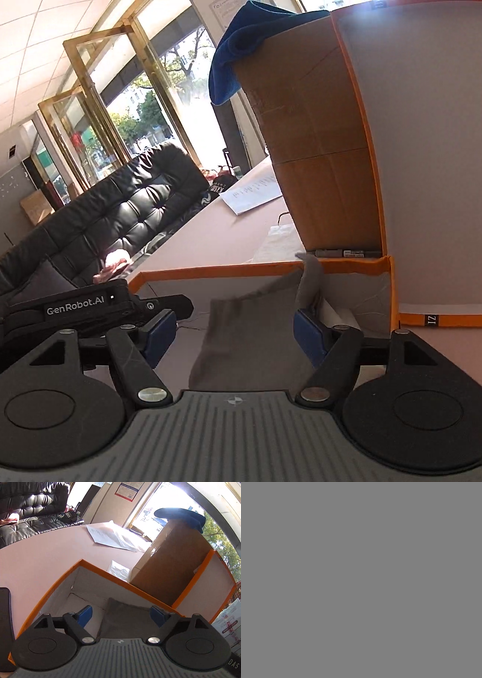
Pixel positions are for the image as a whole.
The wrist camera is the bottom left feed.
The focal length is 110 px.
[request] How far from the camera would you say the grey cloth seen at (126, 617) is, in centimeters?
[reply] 25.0 cm.
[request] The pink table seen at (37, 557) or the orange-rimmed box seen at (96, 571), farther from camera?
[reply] The pink table.
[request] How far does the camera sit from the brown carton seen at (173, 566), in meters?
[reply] 0.321 m.
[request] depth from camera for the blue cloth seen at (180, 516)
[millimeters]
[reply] 235 mm.
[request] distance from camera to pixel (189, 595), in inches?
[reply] 11.5 in.
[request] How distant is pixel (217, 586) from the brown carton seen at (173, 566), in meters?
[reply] 0.184 m.
